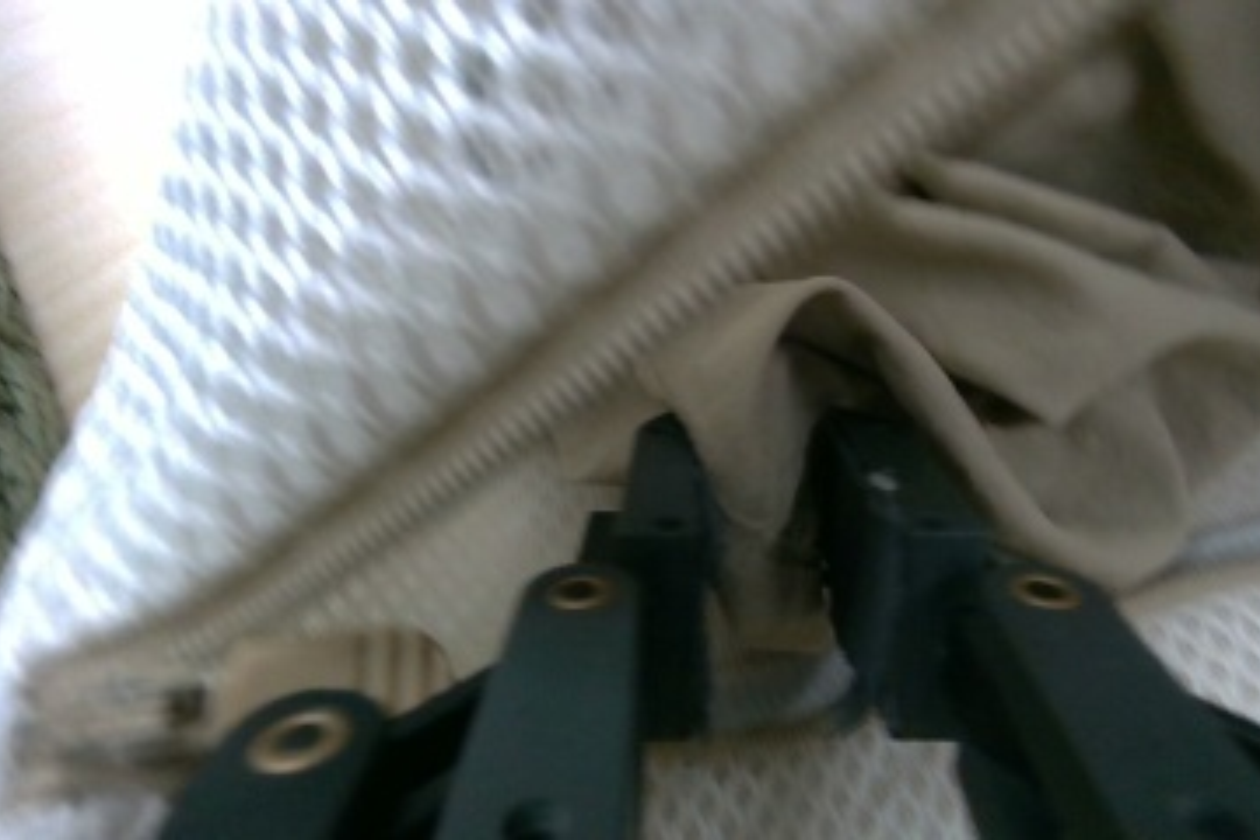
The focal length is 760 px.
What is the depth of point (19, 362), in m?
0.15
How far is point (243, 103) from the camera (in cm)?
9.4
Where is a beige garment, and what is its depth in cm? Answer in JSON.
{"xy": [1006, 309], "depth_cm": 9.2}
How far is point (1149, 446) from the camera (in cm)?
9.4
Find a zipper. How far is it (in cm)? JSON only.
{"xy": [113, 701], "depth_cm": 9.9}
